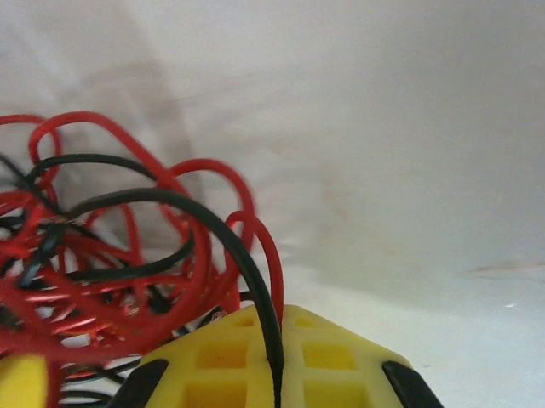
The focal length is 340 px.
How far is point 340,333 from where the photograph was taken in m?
0.075

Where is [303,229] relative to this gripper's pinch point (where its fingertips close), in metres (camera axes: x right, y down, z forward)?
(0.009, -0.026, 0.007)

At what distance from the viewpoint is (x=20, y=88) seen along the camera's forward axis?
128 millimetres

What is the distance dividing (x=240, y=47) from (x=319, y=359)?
80 mm

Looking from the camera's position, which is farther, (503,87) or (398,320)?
(398,320)

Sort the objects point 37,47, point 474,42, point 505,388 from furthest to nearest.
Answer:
point 37,47 → point 505,388 → point 474,42

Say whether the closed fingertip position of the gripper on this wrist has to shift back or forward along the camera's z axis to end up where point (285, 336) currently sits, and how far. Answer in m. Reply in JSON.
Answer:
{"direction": "back", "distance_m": 0.021}

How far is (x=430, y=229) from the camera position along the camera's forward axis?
0.284 feet

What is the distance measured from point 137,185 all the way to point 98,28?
5.3cm

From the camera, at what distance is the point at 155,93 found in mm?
105

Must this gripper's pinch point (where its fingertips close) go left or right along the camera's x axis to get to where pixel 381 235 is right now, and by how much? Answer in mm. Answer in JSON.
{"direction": "right", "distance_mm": 29}

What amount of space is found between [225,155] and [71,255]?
7.9 centimetres

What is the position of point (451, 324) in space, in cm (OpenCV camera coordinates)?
(5.1, 3.4, 9.4)

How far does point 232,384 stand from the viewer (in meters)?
0.059

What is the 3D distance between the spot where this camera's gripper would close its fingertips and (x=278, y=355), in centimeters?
3.0

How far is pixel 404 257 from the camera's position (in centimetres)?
9.2

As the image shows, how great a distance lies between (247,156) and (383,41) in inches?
1.84

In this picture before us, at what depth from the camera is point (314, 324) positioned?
80 millimetres

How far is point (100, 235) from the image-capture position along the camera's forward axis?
0.461ft

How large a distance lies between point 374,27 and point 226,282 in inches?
3.13

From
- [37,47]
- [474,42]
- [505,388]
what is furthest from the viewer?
[37,47]

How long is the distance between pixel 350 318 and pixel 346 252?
0.078 ft

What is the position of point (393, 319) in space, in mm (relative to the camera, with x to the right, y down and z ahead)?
(37, 35, 100)

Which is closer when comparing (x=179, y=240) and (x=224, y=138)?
(x=224, y=138)

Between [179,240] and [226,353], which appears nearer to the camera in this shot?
[226,353]

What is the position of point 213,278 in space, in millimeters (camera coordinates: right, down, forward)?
(-19, 24, 109)

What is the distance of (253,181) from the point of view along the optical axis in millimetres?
102
